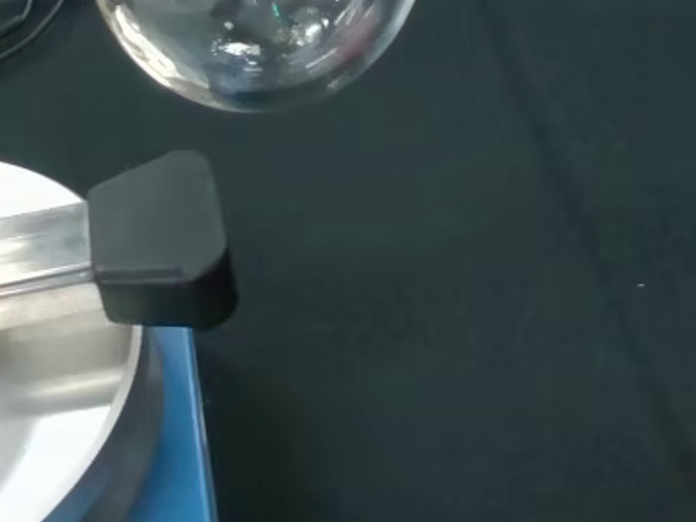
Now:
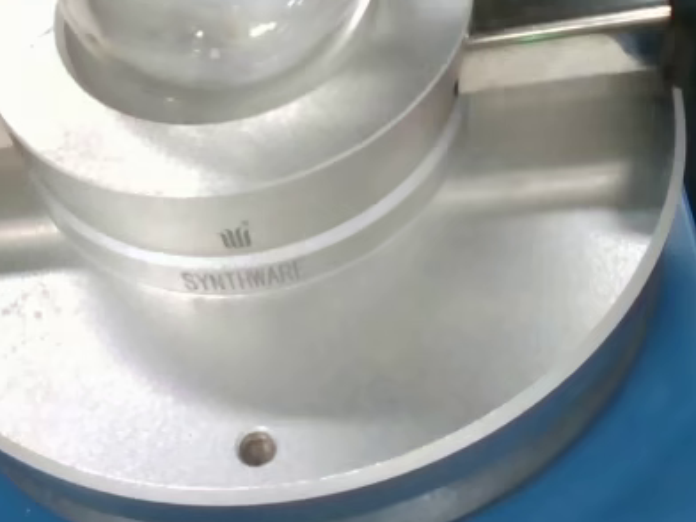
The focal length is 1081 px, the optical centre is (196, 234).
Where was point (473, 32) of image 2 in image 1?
out of view
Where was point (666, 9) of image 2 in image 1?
[89, 269]
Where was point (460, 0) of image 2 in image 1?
out of view
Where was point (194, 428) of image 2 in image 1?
out of view
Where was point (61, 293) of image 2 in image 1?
out of view
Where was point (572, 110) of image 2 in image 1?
[67, 339]
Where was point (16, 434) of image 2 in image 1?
out of view
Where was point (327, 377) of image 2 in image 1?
out of view
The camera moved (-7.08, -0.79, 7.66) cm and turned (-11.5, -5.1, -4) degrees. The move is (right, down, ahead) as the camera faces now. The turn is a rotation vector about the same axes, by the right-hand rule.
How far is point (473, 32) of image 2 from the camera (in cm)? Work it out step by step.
In image 1: out of view, so can't triangulate
Depth by eye ≈ 16.8 cm
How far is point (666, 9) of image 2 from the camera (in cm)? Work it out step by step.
In image 1: (89, 269)
Lens distortion: small
Corrected for the turn = (89, 269) rotated by (11.5, 5.1, 4) degrees = (190, 46)
Disparity in x = 190 − 666 = -476 px
Pixels from centre = 190 − 196 = -6 px
Depth = (focal length × move right − pixels from centre × move ahead) / disparity = (1081 × (-7.08) − (-6) × 7.66) / (-476) = (-7653.48 − (-45.96)) / (-476) = -7607.52 / (-476) = 16.0 cm
